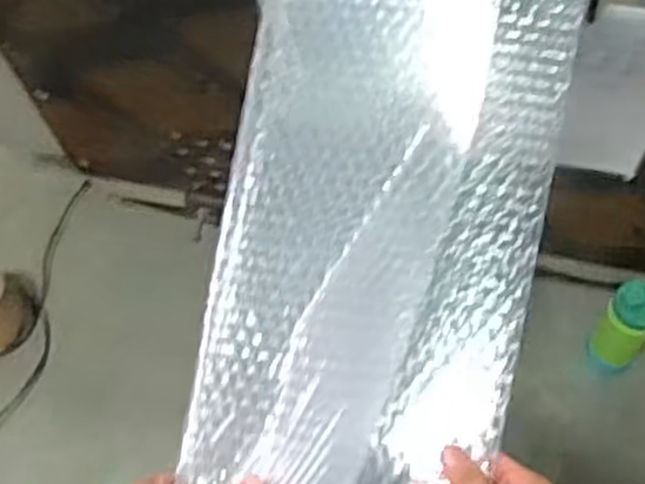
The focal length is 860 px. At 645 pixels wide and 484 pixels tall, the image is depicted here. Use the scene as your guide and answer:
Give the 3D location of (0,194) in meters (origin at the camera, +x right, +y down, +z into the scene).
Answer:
(-0.550, -0.081, 1.493)

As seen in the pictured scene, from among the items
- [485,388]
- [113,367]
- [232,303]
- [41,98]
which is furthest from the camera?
[113,367]

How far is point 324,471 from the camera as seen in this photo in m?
0.57

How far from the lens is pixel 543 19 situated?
1.937ft

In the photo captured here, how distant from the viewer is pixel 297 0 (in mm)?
623

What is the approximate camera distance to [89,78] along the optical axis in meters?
1.18

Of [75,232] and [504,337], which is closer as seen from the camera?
[504,337]

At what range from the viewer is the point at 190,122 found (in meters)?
1.18

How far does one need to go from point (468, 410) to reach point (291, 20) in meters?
0.30

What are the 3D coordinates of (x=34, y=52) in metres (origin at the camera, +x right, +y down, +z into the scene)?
(-0.382, -0.252, 1.158)

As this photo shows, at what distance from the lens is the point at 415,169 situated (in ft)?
1.87

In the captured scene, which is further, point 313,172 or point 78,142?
point 78,142

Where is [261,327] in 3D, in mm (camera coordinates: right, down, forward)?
(-43, 60, 610)

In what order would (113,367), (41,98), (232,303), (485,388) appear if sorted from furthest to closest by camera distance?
(113,367) → (41,98) → (232,303) → (485,388)

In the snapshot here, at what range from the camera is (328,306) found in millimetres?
585

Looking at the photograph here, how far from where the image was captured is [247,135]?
0.63 meters

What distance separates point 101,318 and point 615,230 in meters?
0.81

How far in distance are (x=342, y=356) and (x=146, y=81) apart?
0.69m

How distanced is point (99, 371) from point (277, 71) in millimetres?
908

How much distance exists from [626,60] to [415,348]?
1.351 feet

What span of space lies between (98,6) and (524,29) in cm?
55.3

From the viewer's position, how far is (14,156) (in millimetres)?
1495

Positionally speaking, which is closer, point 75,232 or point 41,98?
point 41,98
